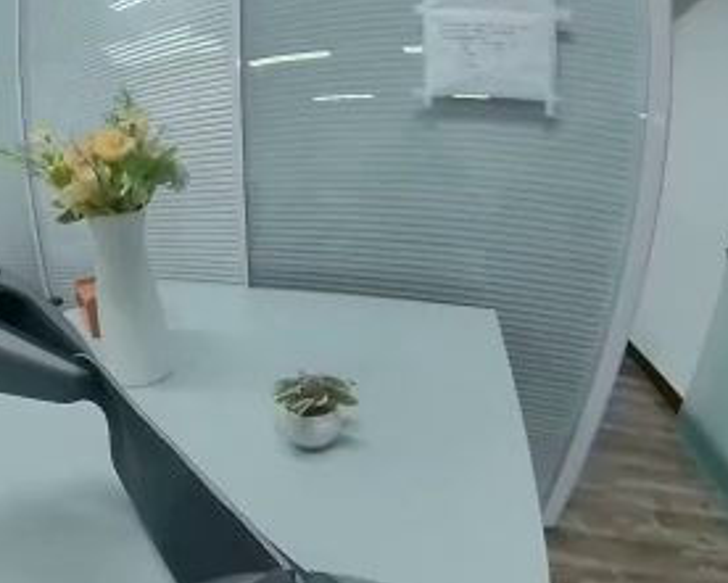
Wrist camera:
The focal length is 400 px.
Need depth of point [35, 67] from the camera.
Depth: 4.1 ft.
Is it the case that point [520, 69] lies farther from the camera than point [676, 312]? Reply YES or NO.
NO
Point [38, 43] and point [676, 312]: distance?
About 11.5 ft apart.
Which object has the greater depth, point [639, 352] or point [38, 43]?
Point [639, 352] is further away.
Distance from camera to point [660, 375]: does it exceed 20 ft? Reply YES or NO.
NO
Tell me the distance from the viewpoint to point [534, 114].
Somewhere near 3.2 ft.
